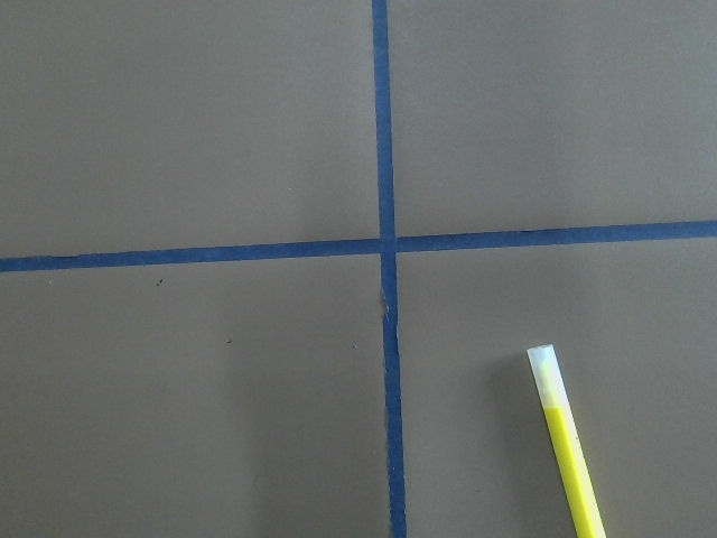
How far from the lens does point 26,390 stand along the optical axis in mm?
368

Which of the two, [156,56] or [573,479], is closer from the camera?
[573,479]

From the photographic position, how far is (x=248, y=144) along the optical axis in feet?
1.18

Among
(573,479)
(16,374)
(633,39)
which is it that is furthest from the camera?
(16,374)

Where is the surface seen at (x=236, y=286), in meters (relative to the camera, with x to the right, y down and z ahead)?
(-0.084, 0.013, 0.354)

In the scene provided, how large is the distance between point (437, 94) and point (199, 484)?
305 mm

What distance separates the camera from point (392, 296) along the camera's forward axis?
1.114 ft

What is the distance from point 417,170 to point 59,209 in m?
0.26

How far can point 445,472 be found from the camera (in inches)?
12.91

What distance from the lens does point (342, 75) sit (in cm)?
35.4

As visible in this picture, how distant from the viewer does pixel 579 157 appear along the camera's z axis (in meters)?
0.33

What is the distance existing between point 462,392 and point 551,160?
0.16 metres

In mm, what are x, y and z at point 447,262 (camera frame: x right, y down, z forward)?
(57, -3, 336)

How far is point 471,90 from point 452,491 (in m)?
0.26

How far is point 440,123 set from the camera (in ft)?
1.13

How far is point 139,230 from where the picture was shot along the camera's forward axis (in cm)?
36.6

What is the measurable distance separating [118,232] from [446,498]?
28.6 cm

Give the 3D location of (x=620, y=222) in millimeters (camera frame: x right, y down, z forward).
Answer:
(163, -28, 324)

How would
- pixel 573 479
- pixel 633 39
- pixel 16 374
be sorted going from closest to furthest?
pixel 573 479
pixel 633 39
pixel 16 374

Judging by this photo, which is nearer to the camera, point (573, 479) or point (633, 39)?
point (573, 479)

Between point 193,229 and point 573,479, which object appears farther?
point 193,229

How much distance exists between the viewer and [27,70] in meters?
0.39

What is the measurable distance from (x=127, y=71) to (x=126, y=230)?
116 mm
